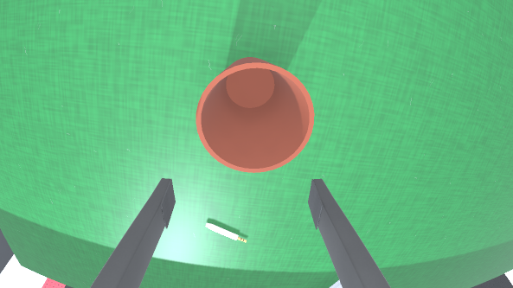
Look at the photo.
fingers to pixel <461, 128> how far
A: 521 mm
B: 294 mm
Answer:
B: 294 mm
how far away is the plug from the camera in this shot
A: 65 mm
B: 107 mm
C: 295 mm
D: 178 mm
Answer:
C: 295 mm
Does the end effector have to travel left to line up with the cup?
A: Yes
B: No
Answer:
B: No
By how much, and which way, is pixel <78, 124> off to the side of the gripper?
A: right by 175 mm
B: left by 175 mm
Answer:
B: left by 175 mm
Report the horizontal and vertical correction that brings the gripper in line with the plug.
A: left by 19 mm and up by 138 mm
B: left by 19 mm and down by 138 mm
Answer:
B: left by 19 mm and down by 138 mm
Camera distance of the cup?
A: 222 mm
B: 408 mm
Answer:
A: 222 mm
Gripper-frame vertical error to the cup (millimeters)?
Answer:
Up by 15 mm
